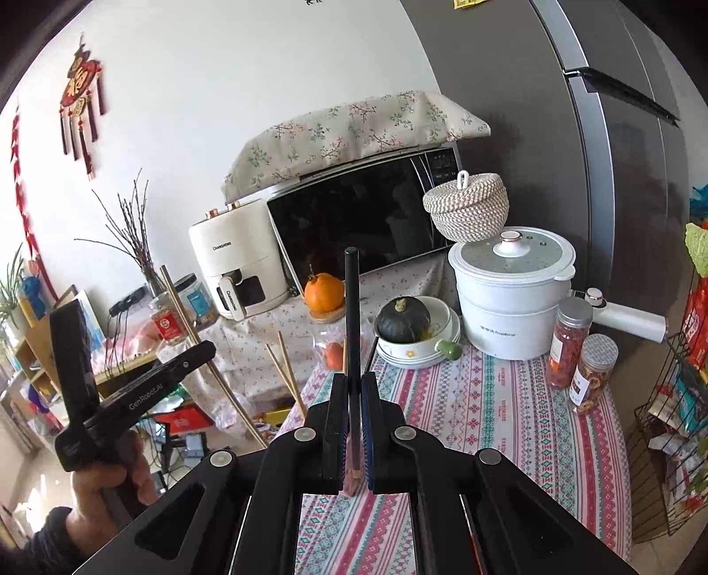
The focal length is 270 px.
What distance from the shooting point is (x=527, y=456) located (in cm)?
28.2

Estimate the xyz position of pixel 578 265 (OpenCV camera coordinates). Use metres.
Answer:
(0.504, -0.105, 0.460)

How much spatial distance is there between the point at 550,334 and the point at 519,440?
0.603 feet

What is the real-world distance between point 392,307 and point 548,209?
17.82 inches

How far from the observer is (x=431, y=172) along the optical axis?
533 millimetres

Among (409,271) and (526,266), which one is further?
(409,271)

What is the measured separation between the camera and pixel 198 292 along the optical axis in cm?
68.6

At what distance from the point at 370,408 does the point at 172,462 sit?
1169mm

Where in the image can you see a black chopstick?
[352, 310]

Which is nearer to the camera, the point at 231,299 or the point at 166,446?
the point at 231,299

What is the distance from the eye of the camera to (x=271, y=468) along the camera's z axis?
6.2 centimetres

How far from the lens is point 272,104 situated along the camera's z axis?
65.8 cm

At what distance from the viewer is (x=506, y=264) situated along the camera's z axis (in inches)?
14.83

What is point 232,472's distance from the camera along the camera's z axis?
60 millimetres

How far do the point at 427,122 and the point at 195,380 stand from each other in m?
0.950

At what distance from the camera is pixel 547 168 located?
43.7 cm

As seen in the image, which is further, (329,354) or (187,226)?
(187,226)

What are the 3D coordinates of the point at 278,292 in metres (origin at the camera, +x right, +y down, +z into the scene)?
(-0.207, -0.050, 0.711)
